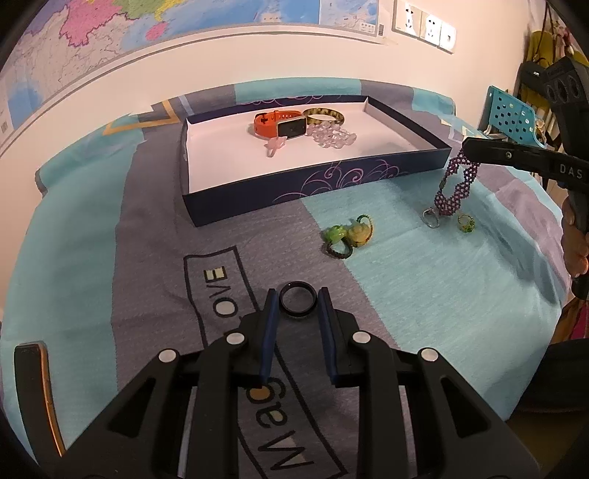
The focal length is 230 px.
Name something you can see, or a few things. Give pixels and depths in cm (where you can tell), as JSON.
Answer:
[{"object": "bangle", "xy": [323, 115]}, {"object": "purple beaded bracelet", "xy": [455, 184]}, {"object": "navy tray", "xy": [313, 188], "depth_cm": 18.4}, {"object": "green charm", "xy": [335, 234], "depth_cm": 15.5}, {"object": "pink ring", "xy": [275, 146]}, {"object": "orange watch", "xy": [280, 123], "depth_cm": 23.0}]

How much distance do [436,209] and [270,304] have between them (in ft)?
0.59

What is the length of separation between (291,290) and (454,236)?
153 mm

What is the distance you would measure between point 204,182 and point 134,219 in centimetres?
7.6

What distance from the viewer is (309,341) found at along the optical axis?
115 millimetres

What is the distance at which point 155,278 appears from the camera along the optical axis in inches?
5.25

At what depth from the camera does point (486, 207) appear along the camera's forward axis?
0.647 ft

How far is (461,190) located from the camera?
151 mm

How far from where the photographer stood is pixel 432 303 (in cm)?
12.9

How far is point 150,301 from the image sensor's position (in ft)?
0.40

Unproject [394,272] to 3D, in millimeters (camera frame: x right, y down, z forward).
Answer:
(68, 24, 145)

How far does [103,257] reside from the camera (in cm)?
14.0

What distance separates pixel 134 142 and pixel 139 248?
0.26 metres

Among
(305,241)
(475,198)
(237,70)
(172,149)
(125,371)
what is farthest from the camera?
(237,70)

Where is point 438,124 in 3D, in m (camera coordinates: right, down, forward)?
(0.295, -0.236, 0.360)

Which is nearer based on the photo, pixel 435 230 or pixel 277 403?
pixel 277 403

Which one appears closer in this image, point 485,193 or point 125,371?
point 125,371

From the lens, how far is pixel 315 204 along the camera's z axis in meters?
0.18
